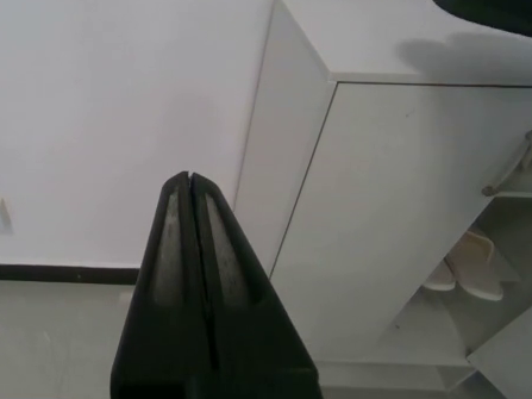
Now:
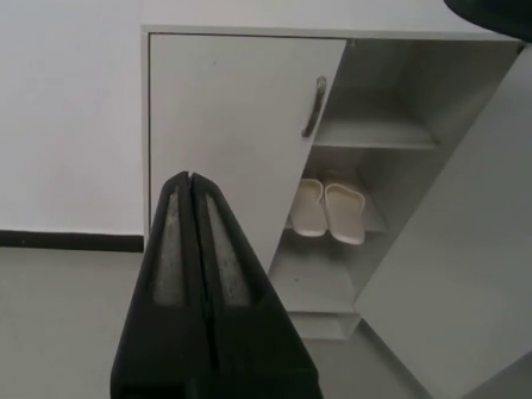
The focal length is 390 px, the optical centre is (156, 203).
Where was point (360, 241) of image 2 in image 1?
[498, 296]
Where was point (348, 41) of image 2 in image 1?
out of view
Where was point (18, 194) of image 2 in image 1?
[81, 230]
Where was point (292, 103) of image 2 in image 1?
[484, 159]
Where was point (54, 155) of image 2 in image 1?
[128, 190]
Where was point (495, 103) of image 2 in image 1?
out of view
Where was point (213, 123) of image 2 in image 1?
[382, 181]
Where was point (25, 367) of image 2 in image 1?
out of view
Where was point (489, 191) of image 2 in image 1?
out of view
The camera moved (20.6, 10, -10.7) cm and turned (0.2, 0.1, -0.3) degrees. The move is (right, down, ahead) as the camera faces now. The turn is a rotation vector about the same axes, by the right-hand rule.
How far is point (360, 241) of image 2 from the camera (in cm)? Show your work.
Match in image 1: (498, 296)
Lens distortion: too large to triangulate
Depth by eye ≈ 82.1 cm
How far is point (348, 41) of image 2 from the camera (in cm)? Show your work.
Match in image 1: out of view, so can't triangulate
Depth by eye ≈ 52.1 cm
